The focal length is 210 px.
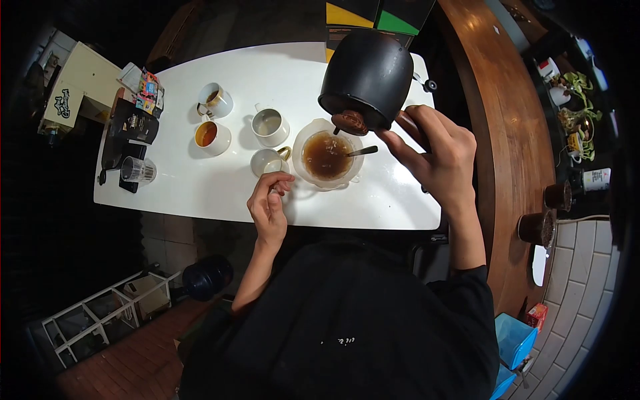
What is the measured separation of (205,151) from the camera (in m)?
0.540

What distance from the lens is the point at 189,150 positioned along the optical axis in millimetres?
546

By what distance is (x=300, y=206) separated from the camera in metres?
0.520

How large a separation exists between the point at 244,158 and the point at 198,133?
0.506 feet

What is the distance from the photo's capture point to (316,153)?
1.191 ft

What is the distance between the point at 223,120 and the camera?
0.550 metres

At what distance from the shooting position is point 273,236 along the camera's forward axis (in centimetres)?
33.0

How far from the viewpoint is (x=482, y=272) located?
0.765 feet

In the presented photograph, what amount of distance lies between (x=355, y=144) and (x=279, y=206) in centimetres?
17.2

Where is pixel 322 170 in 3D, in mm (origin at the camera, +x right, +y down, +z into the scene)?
(16, -52, 362)

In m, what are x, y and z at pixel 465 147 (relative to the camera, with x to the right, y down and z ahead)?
(0.132, -0.045, 0.138)

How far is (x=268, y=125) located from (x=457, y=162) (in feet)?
1.600

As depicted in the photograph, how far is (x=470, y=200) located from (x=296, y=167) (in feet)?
0.891

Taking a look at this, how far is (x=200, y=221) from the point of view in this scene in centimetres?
151.1

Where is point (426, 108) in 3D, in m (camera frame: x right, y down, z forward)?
(0.100, -0.080, 0.148)

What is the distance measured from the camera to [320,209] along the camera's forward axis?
20.02 inches

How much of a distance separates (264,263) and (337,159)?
0.229 meters

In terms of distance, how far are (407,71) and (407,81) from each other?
11mm
